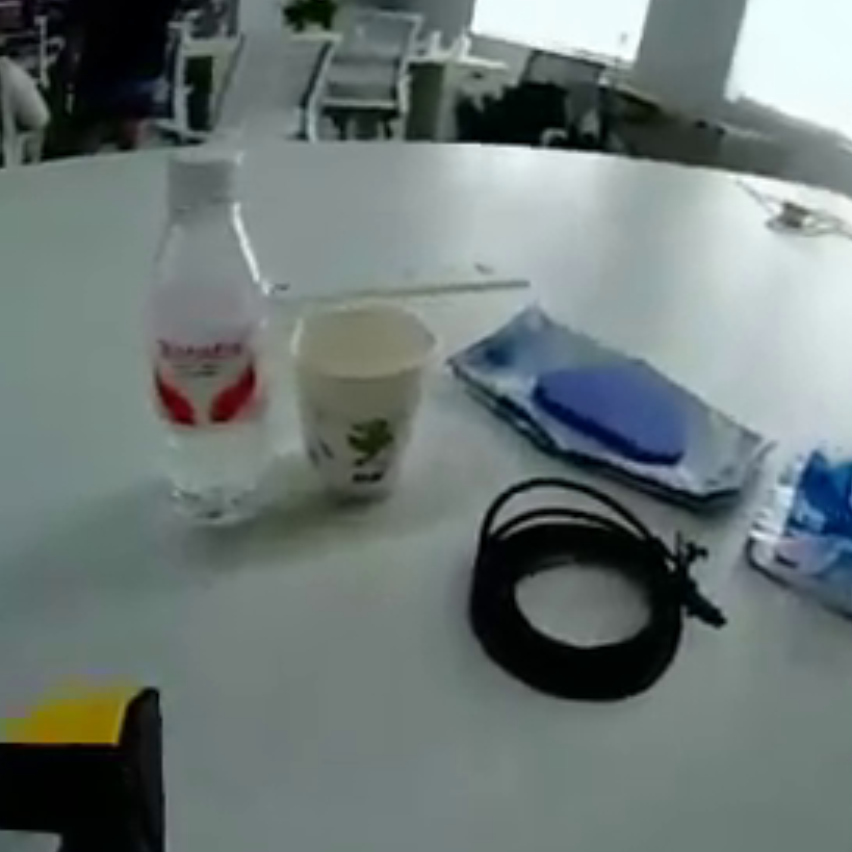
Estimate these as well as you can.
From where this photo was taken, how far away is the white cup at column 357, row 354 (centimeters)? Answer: It's about 33.4 cm away.
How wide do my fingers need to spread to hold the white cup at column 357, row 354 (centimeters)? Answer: Looks like 5.7 cm.
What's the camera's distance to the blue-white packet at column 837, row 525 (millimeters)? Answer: It's roughly 349 mm from the lens.
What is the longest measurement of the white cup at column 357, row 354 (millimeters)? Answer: My estimate is 101 mm.
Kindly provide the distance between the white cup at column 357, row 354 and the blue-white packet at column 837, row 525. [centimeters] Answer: Around 29.1 cm.
